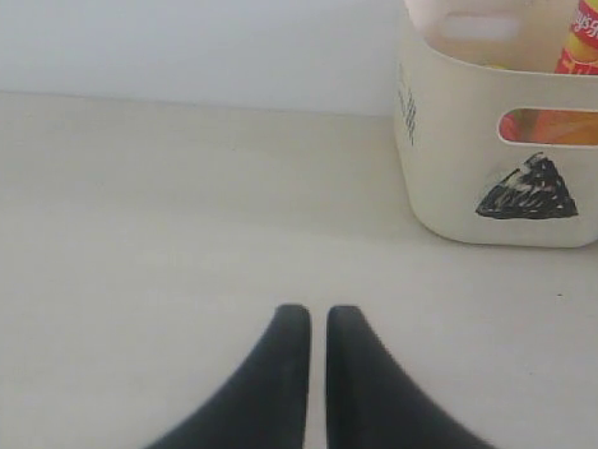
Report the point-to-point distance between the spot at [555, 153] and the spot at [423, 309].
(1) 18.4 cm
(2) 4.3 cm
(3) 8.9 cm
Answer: (3)
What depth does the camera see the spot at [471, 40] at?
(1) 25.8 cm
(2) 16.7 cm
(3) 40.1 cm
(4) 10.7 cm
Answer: (3)
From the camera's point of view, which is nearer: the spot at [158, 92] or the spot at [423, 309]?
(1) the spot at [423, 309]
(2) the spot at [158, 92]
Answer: (1)
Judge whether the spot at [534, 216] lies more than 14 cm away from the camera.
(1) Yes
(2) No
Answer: (1)
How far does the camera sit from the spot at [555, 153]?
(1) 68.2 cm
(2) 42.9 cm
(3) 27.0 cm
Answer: (3)
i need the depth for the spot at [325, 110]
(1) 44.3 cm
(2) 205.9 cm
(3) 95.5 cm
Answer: (1)
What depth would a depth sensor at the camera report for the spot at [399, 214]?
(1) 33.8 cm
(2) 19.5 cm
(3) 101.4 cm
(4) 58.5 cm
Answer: (1)
